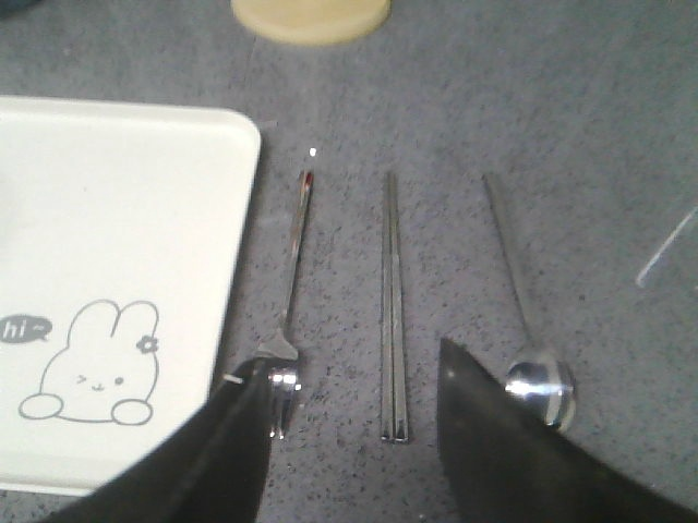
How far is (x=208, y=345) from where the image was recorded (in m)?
0.30

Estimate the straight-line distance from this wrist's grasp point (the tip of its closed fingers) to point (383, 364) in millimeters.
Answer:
182

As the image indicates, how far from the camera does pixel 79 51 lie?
0.45 meters

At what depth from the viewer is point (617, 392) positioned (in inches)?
11.44

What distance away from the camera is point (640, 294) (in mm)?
326

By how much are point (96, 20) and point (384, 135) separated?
0.28 m

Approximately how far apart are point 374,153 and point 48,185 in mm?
222

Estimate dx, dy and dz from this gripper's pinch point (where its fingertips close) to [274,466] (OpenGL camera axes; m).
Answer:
(-0.038, -0.075, -0.148)

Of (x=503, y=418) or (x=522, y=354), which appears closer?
(x=503, y=418)

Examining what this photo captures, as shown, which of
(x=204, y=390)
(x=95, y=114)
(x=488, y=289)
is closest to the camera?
(x=204, y=390)

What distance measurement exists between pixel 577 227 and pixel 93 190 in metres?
0.32

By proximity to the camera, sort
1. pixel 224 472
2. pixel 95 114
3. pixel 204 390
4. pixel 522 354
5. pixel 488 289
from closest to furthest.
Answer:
1. pixel 224 472
2. pixel 204 390
3. pixel 522 354
4. pixel 488 289
5. pixel 95 114

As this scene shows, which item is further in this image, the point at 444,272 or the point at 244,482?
the point at 444,272

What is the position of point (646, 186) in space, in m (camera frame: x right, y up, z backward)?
(0.208, 0.043, -0.375)

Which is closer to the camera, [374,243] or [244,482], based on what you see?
[244,482]

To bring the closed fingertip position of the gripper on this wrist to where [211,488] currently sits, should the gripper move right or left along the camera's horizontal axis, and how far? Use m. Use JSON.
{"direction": "left", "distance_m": 0.021}

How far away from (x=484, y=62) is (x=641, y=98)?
4.96 inches

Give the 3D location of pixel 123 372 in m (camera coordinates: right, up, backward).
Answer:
(-0.118, -0.066, -0.288)

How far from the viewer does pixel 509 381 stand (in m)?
0.29

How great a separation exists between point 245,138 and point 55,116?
0.14 m

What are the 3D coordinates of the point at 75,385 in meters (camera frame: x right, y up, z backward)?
(-0.141, -0.071, -0.284)

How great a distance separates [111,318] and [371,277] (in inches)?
5.96

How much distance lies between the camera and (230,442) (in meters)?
0.08

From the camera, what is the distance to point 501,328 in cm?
31.1

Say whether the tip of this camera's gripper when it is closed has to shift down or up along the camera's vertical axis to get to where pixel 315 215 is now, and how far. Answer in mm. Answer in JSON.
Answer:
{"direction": "up", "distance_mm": 54}

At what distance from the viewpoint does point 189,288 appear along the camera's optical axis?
0.32 m

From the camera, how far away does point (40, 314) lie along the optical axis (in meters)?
0.31
